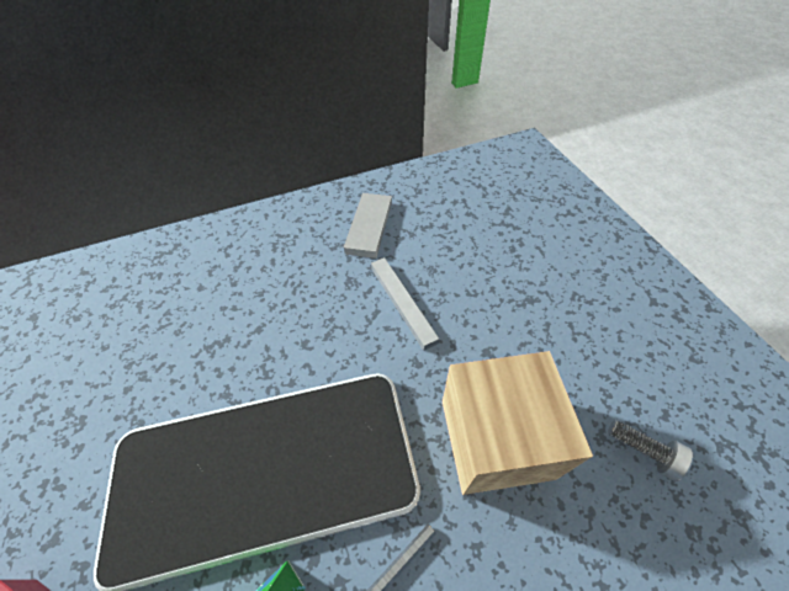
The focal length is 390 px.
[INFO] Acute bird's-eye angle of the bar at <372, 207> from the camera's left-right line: 79 deg
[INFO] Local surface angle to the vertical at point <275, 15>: 0 deg
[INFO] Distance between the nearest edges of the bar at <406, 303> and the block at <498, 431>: 0.035 metres
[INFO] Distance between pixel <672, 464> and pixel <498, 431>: 0.099 metres
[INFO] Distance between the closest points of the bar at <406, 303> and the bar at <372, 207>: 0.008 metres
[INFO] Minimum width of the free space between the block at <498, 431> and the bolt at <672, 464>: 0.033 metres
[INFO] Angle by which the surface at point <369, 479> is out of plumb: 90 deg
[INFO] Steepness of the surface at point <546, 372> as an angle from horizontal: 0 deg
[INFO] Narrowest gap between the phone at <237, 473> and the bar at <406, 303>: 0.030 metres
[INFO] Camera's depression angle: 55 deg
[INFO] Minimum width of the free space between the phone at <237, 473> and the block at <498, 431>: 0.022 metres
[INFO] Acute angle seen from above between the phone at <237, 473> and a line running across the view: 13 deg
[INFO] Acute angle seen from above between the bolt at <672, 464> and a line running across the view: 34 deg
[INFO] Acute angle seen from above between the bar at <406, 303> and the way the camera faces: 25 deg
